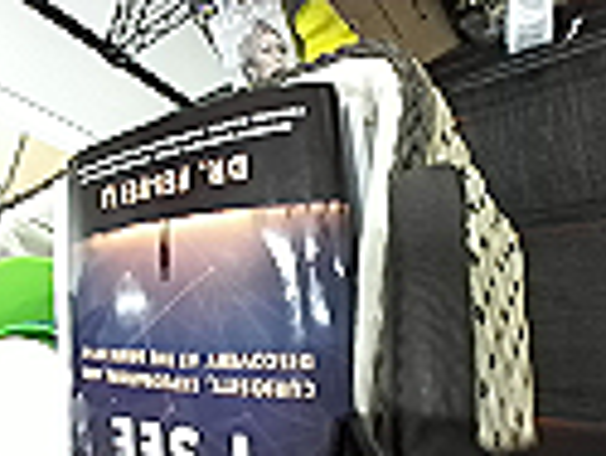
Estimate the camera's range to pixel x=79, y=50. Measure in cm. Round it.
approx. 135 centimeters
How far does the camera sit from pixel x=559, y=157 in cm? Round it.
approx. 80 centimeters
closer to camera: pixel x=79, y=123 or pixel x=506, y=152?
pixel x=506, y=152
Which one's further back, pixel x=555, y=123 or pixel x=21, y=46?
pixel x=21, y=46
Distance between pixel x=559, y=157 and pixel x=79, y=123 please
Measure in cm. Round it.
approx. 164 centimeters
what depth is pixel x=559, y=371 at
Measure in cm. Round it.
approx. 69 centimeters
